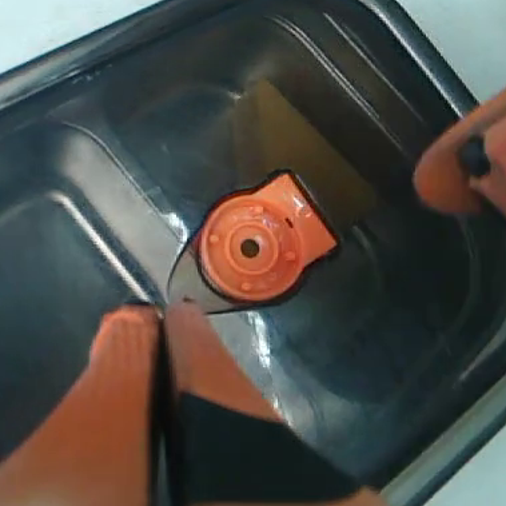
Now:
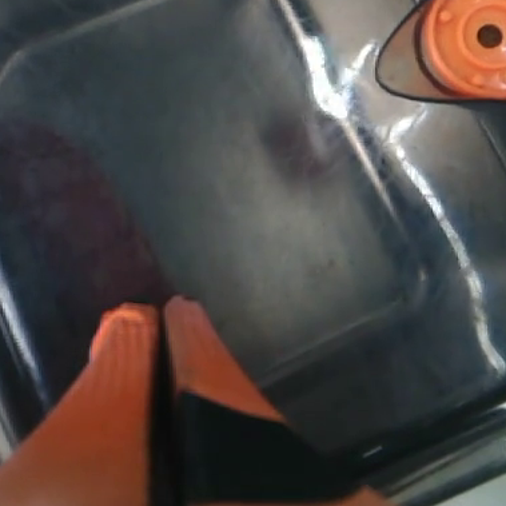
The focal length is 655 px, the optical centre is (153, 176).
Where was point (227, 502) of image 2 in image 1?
on the gripper
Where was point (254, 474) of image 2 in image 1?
on the gripper
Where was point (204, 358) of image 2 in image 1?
on the gripper
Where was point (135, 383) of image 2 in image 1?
on the gripper
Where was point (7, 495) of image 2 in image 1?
on the gripper
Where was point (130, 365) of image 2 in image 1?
on the gripper
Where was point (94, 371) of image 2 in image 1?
on the gripper
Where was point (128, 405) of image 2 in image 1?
on the gripper
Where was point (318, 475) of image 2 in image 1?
on the gripper
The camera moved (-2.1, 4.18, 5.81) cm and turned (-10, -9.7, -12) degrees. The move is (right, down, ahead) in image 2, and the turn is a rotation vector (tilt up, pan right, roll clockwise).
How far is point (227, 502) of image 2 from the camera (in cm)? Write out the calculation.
Match in image 1: it moves with the camera, so can't triangulate
Depth ≈ 6.1 cm
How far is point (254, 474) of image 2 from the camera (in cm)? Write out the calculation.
Match in image 1: it moves with the camera, so can't triangulate
Depth ≈ 6.6 cm
